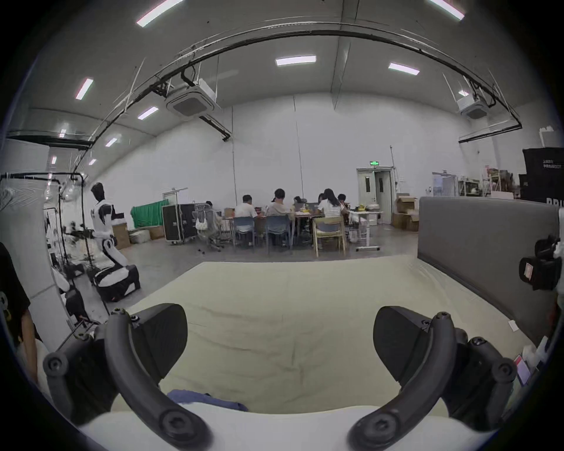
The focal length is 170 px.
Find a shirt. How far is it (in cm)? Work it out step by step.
Location: (332, 212)
Edge pixels: (317, 206), (340, 211)
Apparent size = √((340 - 317)² + (211 - 206)²) = 24 px
True size ≈ 42.9 cm
Distance = focal length · true size / apparent size = 170 · 42.9 / 24 = 303.9 cm
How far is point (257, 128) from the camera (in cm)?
573.1
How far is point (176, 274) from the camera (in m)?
2.391
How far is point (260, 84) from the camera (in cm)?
454.7
